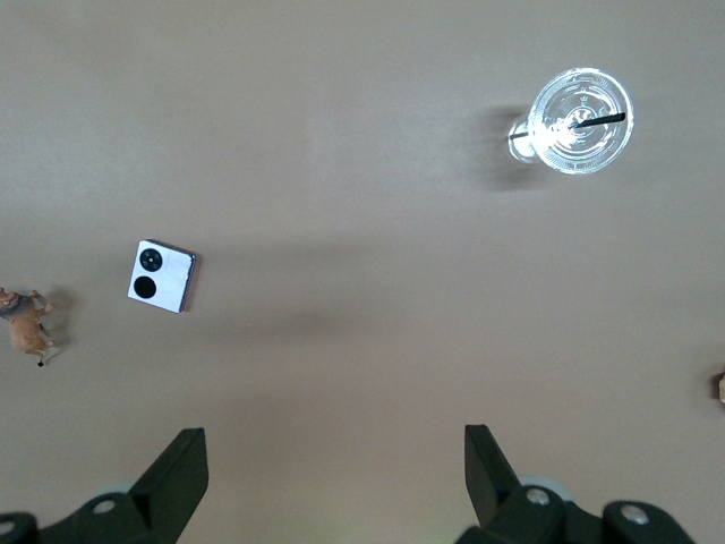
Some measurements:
wrist-cam end effector alignment to the straw located at (608, 119)	right by 22.5cm / up by 16.8cm
camera range to the straw located at (608, 119)	37.8cm
